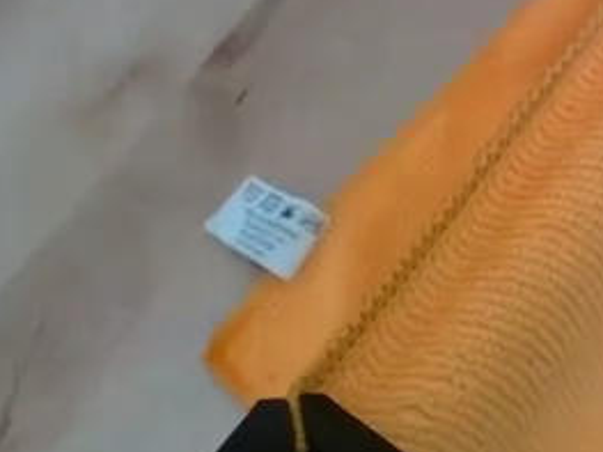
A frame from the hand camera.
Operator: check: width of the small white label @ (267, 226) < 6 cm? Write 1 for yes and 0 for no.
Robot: 1
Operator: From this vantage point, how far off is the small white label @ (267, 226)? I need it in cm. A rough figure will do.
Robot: ~20 cm
